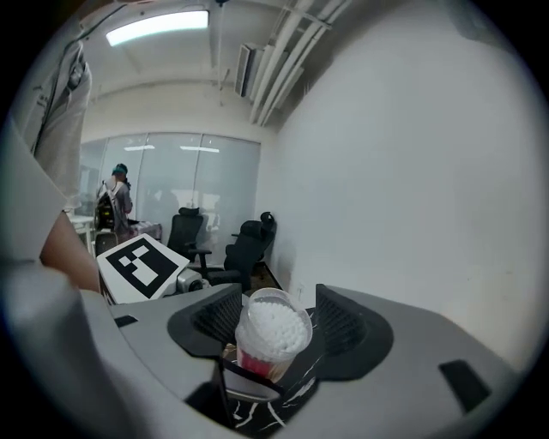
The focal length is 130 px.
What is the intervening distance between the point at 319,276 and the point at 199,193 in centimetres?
218.8

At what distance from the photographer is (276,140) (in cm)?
229.0

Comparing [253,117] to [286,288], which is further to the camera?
[253,117]

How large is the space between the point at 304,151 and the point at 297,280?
4.661 feet

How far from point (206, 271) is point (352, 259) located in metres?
1.34

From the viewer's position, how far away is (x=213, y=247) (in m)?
2.19

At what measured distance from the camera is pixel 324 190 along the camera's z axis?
1012 millimetres

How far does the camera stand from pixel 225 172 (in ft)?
7.01

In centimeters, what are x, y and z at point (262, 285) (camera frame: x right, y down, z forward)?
(-24.9, 104.4, 196.4)

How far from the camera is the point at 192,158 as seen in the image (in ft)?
6.29

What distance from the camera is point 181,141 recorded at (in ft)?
5.92

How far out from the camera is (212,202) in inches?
83.37

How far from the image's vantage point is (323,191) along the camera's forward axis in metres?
1.02

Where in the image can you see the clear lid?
(273, 328)

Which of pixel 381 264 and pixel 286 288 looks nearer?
pixel 381 264

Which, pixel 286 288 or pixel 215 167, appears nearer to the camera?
pixel 286 288

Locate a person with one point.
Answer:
[116, 198]

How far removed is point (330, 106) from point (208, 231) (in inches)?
95.71

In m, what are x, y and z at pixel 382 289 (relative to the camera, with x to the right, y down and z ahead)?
(0.528, 0.349, 0.507)
